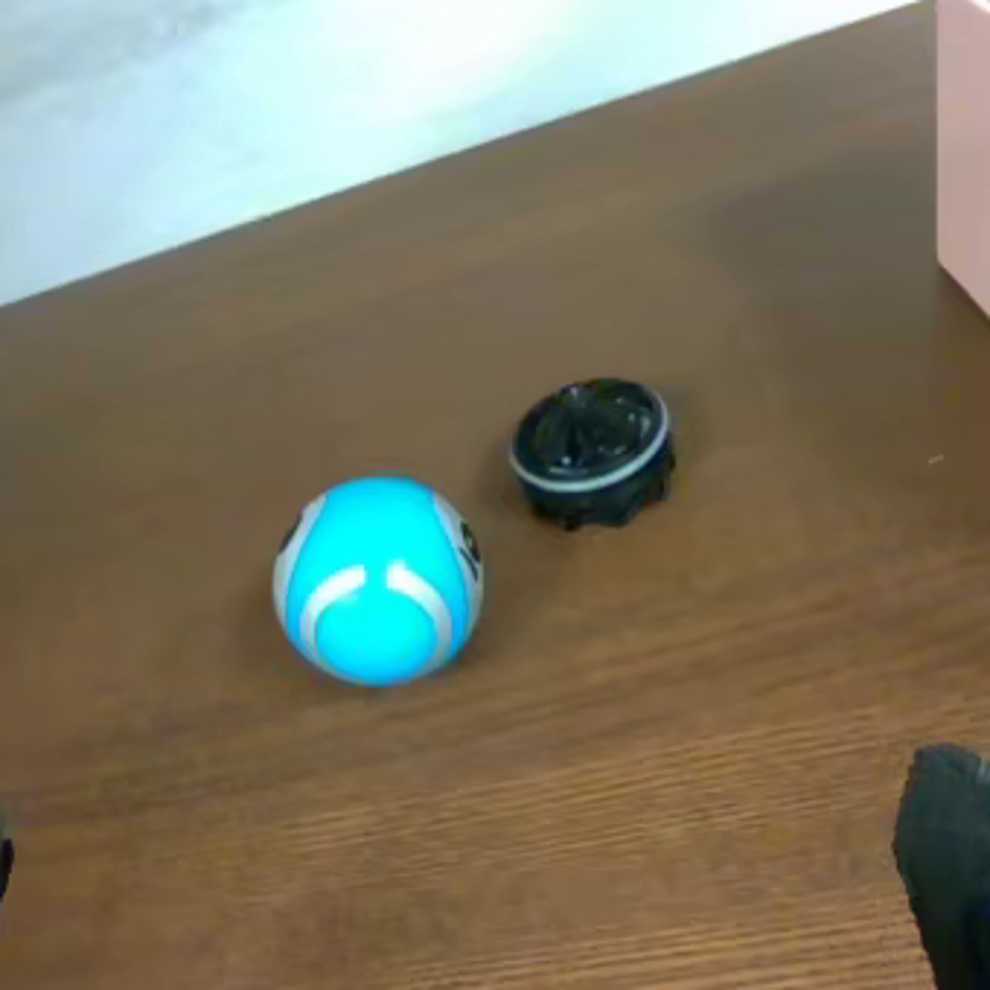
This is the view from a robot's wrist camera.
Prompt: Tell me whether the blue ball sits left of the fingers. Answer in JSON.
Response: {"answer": true}

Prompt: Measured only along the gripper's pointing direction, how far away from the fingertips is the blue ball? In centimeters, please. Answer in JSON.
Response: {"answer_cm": 14.3}

